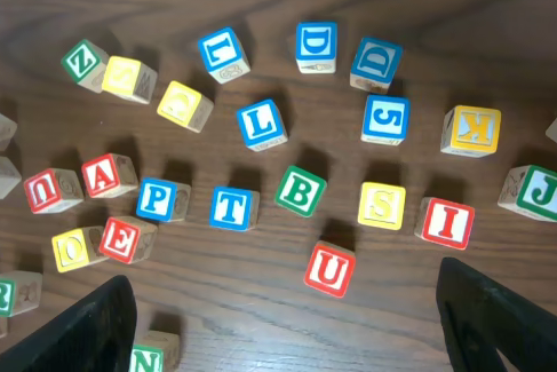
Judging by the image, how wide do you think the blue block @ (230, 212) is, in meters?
0.030 m.
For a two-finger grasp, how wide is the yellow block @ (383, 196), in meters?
0.029 m.
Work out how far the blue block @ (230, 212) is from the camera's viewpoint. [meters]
0.281 m.
